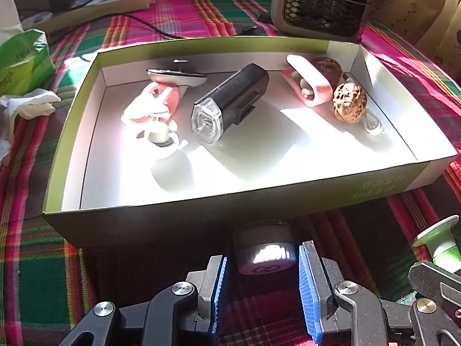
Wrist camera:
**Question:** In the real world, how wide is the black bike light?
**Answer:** 2.7 centimetres

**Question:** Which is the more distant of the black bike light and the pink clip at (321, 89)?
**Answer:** the pink clip

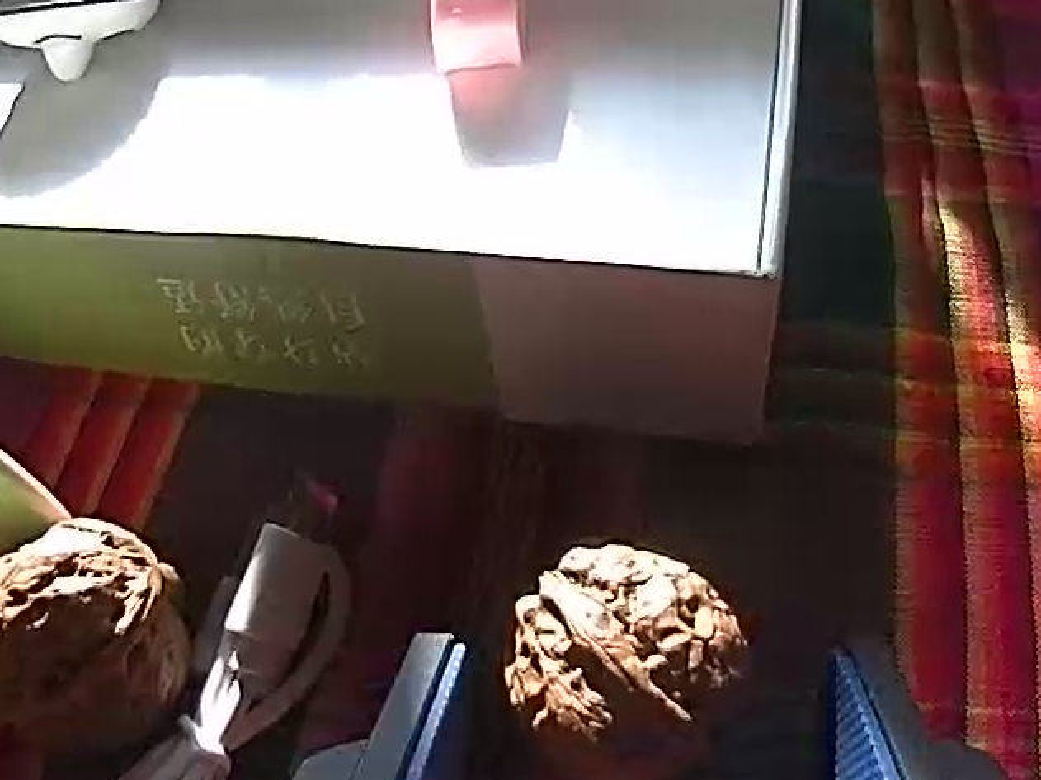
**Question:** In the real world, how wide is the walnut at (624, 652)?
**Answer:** 2.5 centimetres

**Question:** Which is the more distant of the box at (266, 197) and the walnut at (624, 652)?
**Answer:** the box

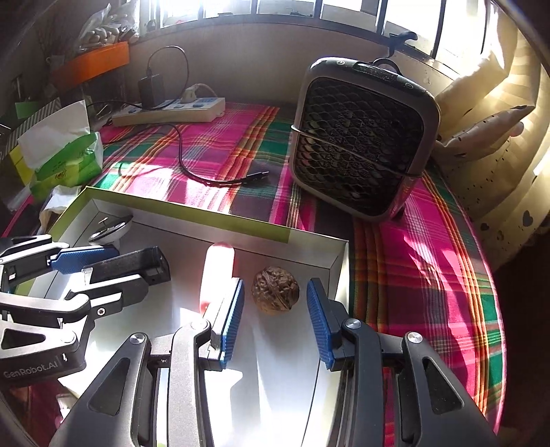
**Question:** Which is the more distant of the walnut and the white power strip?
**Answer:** the white power strip

